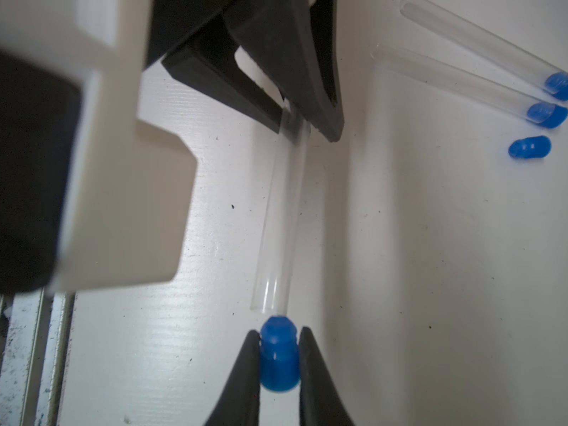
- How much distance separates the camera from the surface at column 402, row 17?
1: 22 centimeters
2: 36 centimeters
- 1
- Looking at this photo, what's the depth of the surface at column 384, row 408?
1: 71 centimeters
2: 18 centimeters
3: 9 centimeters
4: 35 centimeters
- 2
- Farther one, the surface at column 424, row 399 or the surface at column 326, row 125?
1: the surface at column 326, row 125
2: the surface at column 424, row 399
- 2
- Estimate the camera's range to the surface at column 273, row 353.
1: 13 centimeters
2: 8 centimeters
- 2
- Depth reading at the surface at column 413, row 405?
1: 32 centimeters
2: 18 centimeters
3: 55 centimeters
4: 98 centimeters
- 2
